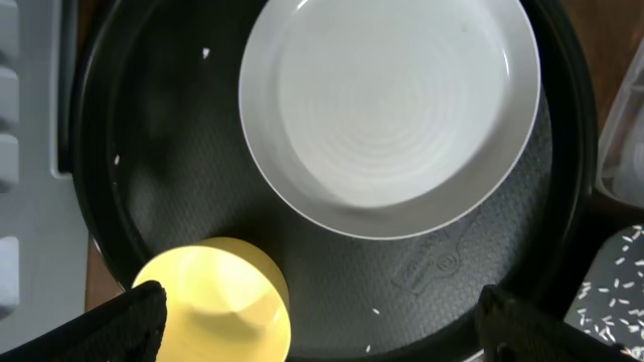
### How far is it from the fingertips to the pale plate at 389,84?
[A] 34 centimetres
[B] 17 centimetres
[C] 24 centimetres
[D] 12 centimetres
B

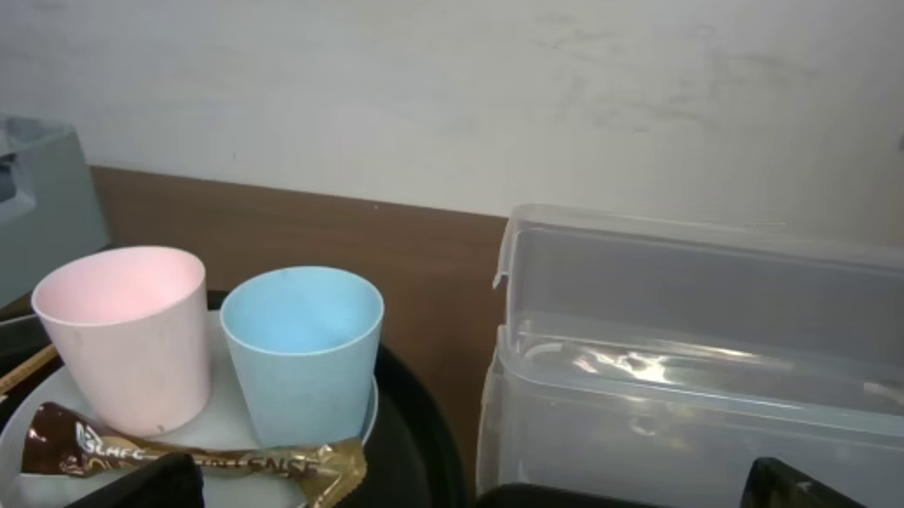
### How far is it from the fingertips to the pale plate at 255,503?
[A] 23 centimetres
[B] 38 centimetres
A

